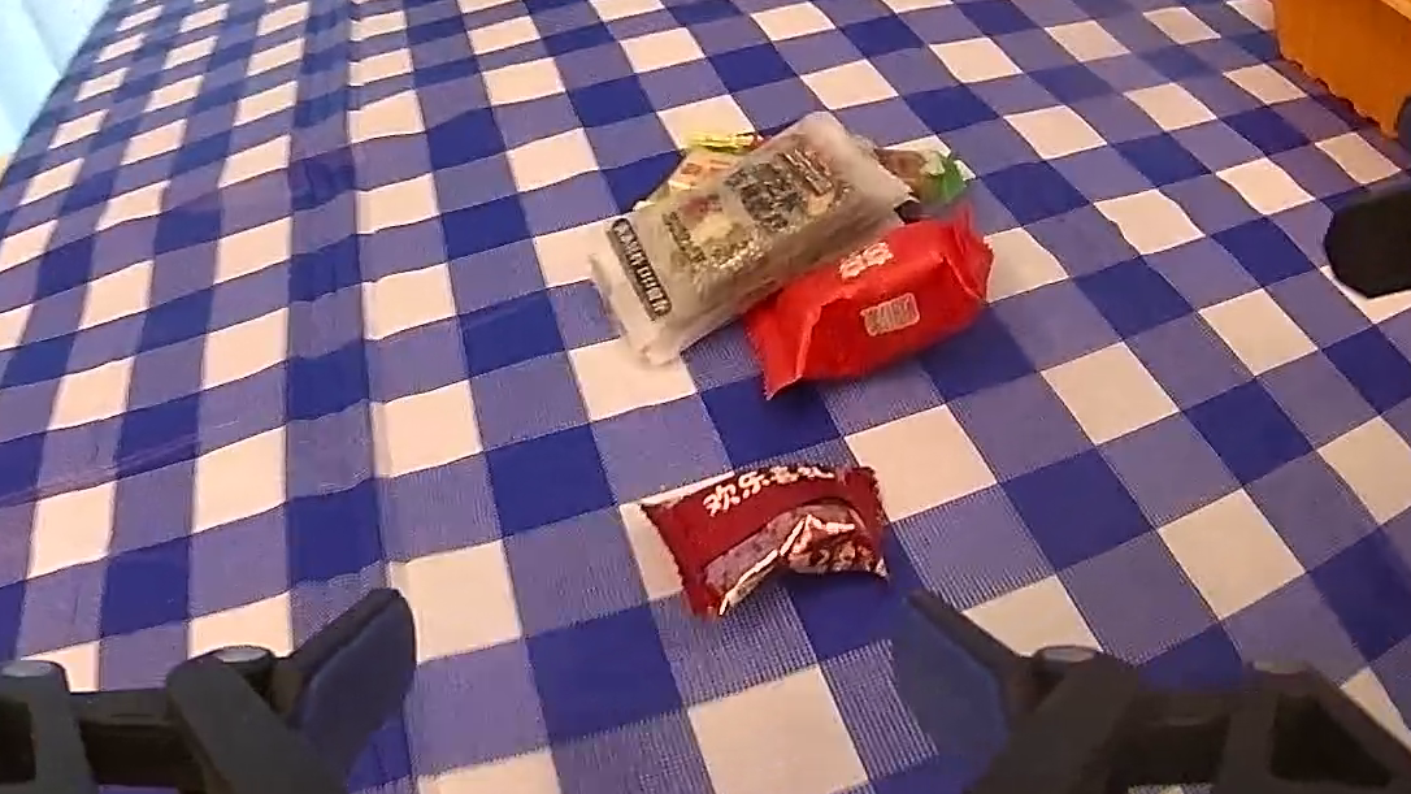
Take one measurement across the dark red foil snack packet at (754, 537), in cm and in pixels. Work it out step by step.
Actual size: about 4.7 cm
Endpoints: (675, 557), (880, 506)
Size in pixels = sqrt((880 - 675)^2 + (557 - 506)^2) = 211 px
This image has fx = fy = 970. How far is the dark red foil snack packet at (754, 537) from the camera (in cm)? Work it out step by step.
Depth = focal length * actual size / size in pixels = 970 * 4.7 / 211 = 21.6 cm
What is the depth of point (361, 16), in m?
0.458
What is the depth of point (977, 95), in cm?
33.8
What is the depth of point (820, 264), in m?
0.255
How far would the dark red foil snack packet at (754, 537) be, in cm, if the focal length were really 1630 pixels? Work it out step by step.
Depth = focal length * actual size / size in pixels = 1630 * 4.7 / 211 = 36.3 cm
